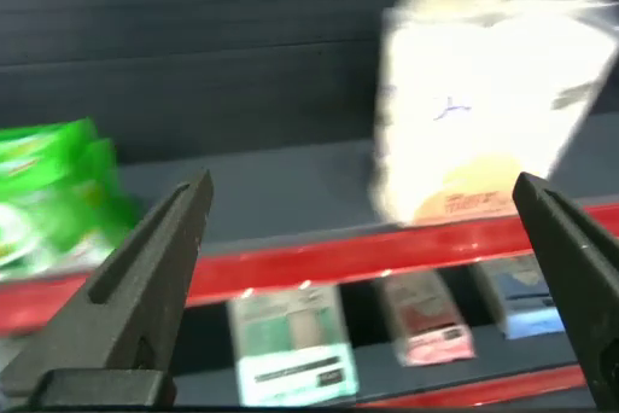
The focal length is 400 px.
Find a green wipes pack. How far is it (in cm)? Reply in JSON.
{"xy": [40, 208], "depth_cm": 25.2}
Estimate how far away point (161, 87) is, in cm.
50.5
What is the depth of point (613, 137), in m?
0.421
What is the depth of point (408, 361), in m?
0.626
